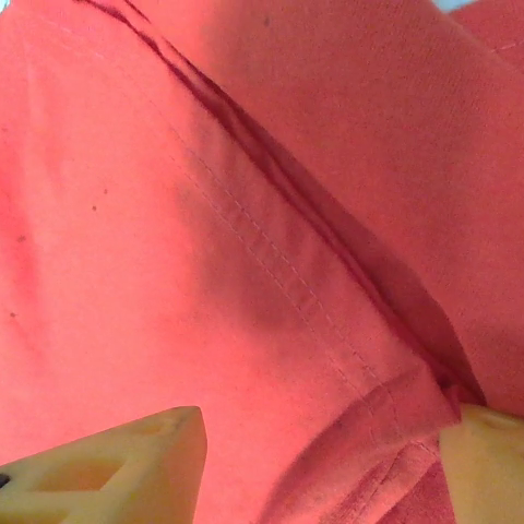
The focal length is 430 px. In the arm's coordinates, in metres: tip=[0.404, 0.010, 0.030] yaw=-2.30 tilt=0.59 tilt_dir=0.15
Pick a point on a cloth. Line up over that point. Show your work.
Cloth: pixel (325, 223)
Spot straight below the gripper: (330, 417)
Gap right in the image ≈ -0.003 m
Gap up in the image ≈ 0.044 m
Image right, in the arm's axes = (cos(yaw), sin(yaw)) = (cos(-2.30), sin(-2.30)) = (-0.666, -0.746)
Image up, in the arm's axes = (-sin(yaw), cos(yaw)) = (0.746, -0.666)
Move = gap right × image right + gap up × image up = -0.003 × (-0.666, -0.746) + 0.044 × (0.746, -0.666) = (0.035, -0.027) m
Target = tip + move = (0.404, 0.010) + (0.035, -0.027) = (0.439, -0.017) m
Distance to move = √(0.035² + (-0.027)²) = 0.044 m
Already lined up (within 0.02 m)? 0.044 ≥ 0.02, so no
